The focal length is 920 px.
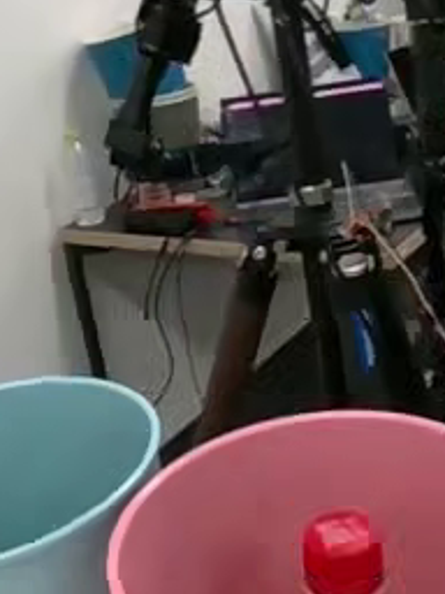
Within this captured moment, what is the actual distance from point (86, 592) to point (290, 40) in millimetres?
600

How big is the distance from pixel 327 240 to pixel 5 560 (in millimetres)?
572

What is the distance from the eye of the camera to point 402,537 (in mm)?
421

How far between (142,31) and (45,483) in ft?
2.00

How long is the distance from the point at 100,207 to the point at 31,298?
0.27 meters

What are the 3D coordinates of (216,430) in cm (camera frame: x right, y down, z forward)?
(-0.5, 15.0, 103.0)

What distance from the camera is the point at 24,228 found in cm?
194.9

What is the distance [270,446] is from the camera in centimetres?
42.2

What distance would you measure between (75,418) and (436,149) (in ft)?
1.53

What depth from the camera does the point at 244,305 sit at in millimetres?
966

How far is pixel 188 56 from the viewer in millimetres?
1014

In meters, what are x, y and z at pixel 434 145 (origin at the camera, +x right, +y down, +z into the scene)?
(0.194, -0.139, 0.820)

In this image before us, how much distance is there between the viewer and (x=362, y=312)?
0.89 metres

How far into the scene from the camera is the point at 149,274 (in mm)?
2272

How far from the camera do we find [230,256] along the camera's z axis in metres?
1.76

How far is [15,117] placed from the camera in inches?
74.74

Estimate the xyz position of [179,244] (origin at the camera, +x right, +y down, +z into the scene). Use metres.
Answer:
(-0.082, -0.103, 1.810)
